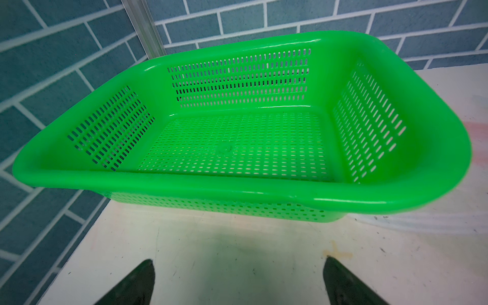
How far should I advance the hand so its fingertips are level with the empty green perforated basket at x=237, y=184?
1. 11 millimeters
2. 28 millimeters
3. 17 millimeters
2.
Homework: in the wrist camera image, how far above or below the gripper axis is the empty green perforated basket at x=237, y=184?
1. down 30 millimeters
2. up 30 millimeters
2.
